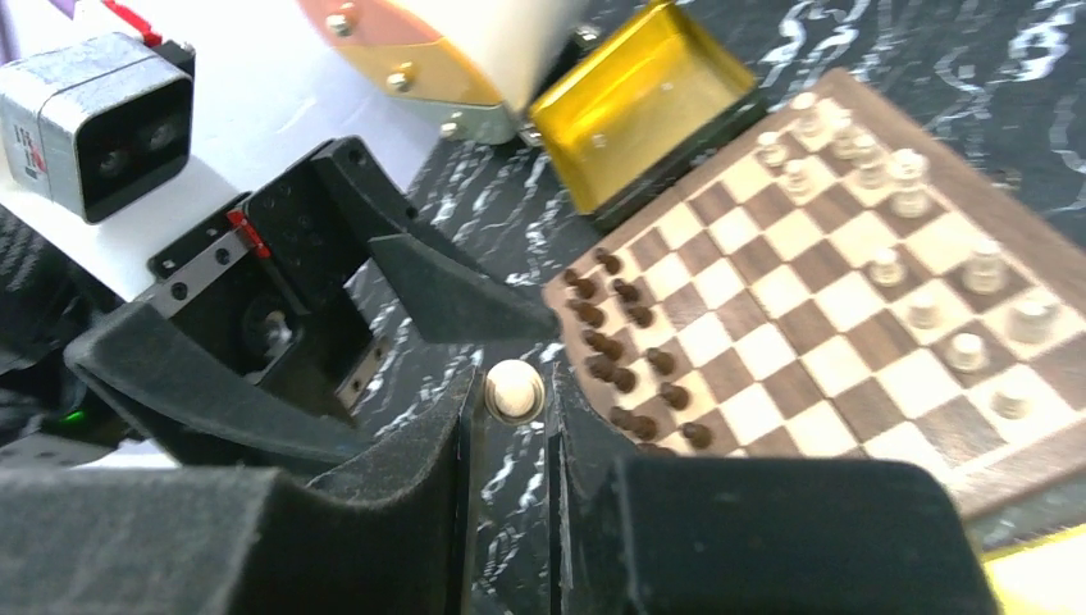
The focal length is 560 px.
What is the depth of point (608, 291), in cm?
44.7
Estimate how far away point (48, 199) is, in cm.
17.5
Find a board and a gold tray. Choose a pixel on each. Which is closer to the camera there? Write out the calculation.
Board: pixel (820, 370), depth ~ 33.4 cm
Gold tray: pixel (661, 80), depth ~ 53.0 cm
Depths: 33.4 < 53.0
Closer: board
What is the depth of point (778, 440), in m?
0.334
